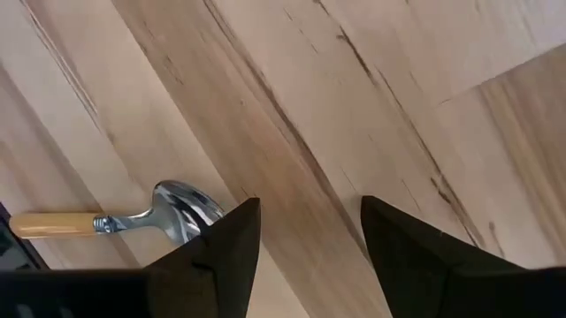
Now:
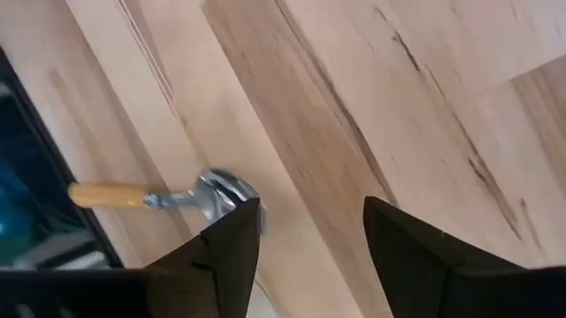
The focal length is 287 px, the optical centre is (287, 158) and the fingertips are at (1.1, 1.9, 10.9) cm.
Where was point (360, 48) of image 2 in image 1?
[301, 49]
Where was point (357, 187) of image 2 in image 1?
[309, 208]
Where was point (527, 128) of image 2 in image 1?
[495, 143]
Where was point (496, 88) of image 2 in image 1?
[459, 96]
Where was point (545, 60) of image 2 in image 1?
[514, 63]
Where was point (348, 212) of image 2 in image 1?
[301, 235]
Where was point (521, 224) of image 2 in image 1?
[489, 247]
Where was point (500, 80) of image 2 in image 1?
[463, 87]
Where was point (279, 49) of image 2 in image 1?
[209, 53]
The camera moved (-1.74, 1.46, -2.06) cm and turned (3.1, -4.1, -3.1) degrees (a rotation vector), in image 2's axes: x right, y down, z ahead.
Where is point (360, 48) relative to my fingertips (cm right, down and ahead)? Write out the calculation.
In image 1: (301, 49)
Lens distortion: small
Corrected for the turn = (301, 49) rotated by (-3.1, 4.1, 3.1) degrees = (327, 67)
Parallax in x = 327 - 360 = -33 px
Pixels from centre = 327 - 287 = 40 px
Depth = (focal length * move right - pixels from centre * move ahead) / parallax = (287 * (-1.74) - 40 * (-2.06)) / (-33) = (-499.38 - (-82.4)) / (-33) = -416.98 / (-33) = 12.6 cm
Right of the camera = (x - centre x) * depth / focal length = (360 - 287) * 12.6 / 287 = 3.2 cm
Down from the camera = (y - centre y) * depth / focal length = (48 - 158) * 12.6 / 287 = -4.8 cm
Offset = (right, down, depth) - fingertips = (3.2, -4.8, 12.6) - (1.1, 1.9, 10.9) = (2.1, -6.7, 1.7) cm
Would closing now pinch that exact spot? no
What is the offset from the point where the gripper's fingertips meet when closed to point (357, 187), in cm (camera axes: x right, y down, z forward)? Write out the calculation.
In image 1: (309, 208)
Lens distortion: small
Corrected for the turn = (309, 208) rotated by (-3.1, 4.1, 3.1) degrees = (327, 226)
Parallax in y = 226 - 187 = 39 px
Pixels from centre = 226 - 158 = 68 px
Depth = (focal length * move down - pixels from centre * move ahead) / parallax = (287 * 1.46 - 68 * (-2.06)) / 39 = (419.02 - (-140.08)) / 39 = 559.1 / 39 = 14.3 cm
Right of the camera = (x - centre x) * depth / focal length = (357 - 287) * 14.3 / 287 = 3.5 cm
Down from the camera = (y - centre y) * depth / focal length = (187 - 158) * 14.3 / 287 = 1.4 cm
Offset = (right, down, depth) - fingertips = (3.5, 1.4, 14.3) - (1.1, 1.9, 10.9) = (2.4, -0.5, 3.4) cm
Would closing now pinch that exact spot? no
